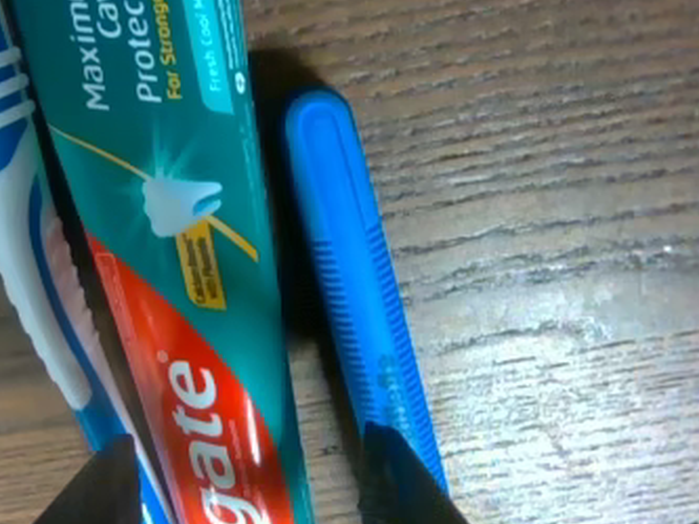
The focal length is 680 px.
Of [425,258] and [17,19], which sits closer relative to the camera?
[17,19]

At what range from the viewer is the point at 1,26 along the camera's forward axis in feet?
0.243

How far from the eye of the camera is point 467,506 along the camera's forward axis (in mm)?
132

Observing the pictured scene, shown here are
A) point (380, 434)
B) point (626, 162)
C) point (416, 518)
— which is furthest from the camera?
point (626, 162)

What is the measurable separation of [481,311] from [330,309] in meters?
0.030

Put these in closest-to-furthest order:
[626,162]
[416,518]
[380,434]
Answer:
[416,518], [380,434], [626,162]

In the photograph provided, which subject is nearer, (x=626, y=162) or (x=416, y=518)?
(x=416, y=518)

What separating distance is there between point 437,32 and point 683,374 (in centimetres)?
7.4

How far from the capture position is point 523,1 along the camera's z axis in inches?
4.01

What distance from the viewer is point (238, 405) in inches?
3.73

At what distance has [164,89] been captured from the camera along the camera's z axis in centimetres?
7.8

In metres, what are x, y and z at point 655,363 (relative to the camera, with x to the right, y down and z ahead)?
(0.051, 0.017, 0.128)

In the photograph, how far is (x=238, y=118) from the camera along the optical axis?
8.1 cm

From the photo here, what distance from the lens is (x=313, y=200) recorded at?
0.093 meters

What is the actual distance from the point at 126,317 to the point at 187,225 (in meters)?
0.017

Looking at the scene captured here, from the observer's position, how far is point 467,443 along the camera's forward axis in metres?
0.127

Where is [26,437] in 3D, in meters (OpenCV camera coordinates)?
(-0.055, 0.030, 0.110)

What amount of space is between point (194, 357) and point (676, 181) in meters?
0.081

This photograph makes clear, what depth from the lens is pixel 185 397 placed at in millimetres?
95

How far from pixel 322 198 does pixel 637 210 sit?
5.4 centimetres

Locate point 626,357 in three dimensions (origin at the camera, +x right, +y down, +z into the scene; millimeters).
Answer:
(46, 16, 127)

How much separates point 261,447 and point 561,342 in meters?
0.055

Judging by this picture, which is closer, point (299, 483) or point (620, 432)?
point (299, 483)
